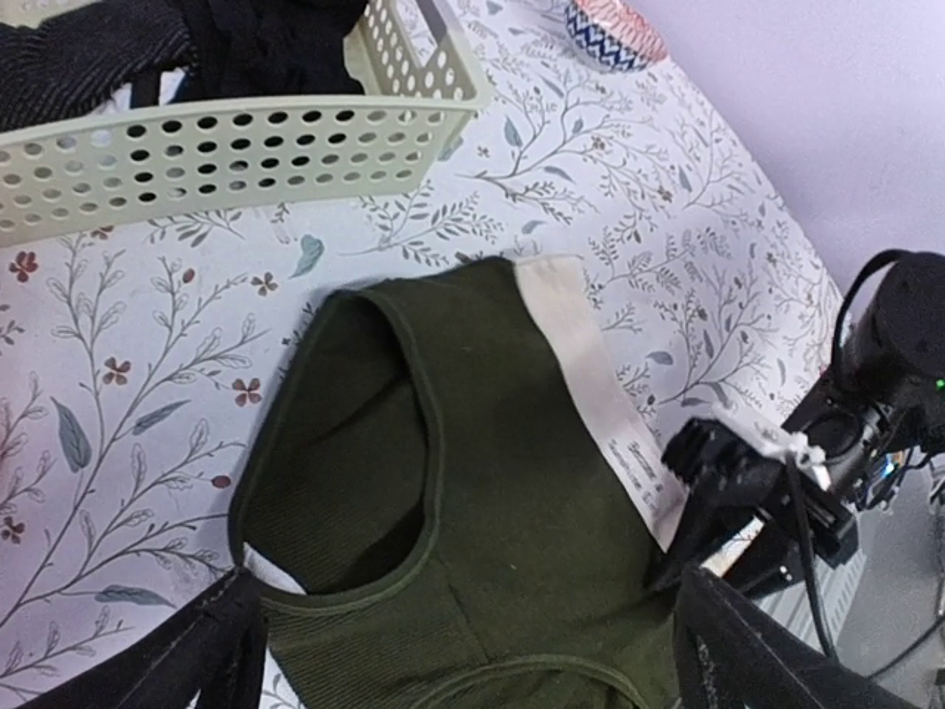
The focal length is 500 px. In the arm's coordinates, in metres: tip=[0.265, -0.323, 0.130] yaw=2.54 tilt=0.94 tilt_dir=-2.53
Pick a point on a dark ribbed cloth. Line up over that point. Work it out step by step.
Dark ribbed cloth: pixel (67, 81)
Where the gripper would land: (346, 574)
Gap right in the picture ~ -0.188 m
Gap up in the picture ~ 0.206 m
Picture right, in the arm's axes = (cos(yaw), sin(yaw)) = (cos(2.54), sin(2.54)) = (-0.824, 0.566)
Picture up, in the arm's axes = (-sin(yaw), cos(yaw)) = (-0.566, -0.824)
Move = gap right * picture right + gap up * picture up = -0.188 * (-0.824, 0.566) + 0.206 * (-0.566, -0.824) = (0.038, -0.276) m
New position = tip + move = (0.265, -0.323) + (0.038, -0.276) = (0.303, -0.599) m
Distance to move = sqrt(0.038**2 + (-0.276)**2) = 0.279 m
Lined up already (within 0.02 m)? 0.279 >= 0.02, so no
